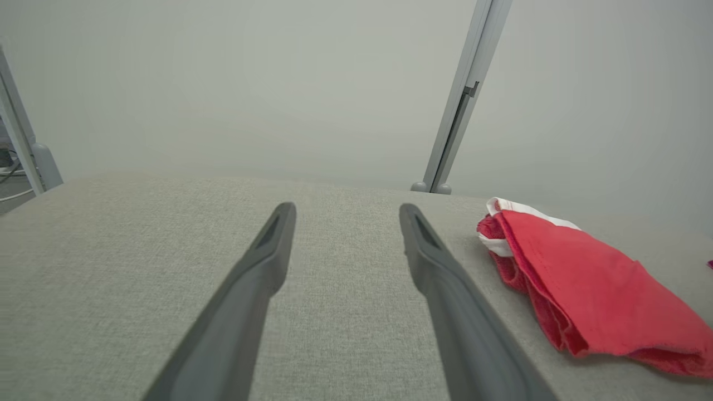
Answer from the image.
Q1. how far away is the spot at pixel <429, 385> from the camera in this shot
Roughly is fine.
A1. approximately 174 mm

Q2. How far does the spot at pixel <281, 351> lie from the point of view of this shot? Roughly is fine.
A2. approximately 182 mm

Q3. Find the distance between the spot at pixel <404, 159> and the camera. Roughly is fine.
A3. approximately 692 mm

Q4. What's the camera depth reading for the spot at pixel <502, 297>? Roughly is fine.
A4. approximately 243 mm

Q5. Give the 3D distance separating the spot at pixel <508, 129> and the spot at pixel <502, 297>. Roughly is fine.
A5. approximately 541 mm

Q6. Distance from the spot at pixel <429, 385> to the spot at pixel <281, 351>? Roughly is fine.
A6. approximately 101 mm

